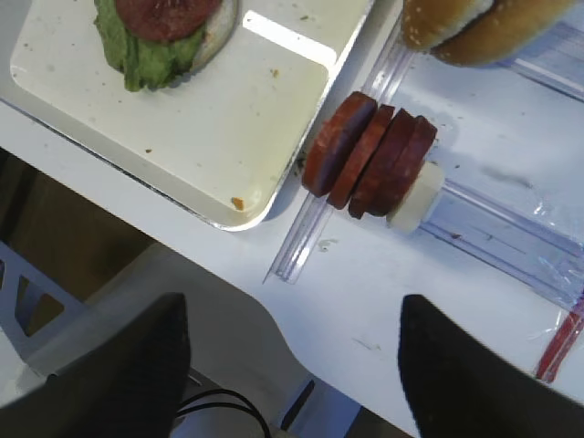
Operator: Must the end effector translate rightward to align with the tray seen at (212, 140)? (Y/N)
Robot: N
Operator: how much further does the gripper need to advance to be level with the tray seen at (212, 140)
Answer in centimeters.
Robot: Estimated 20.8 centimeters.
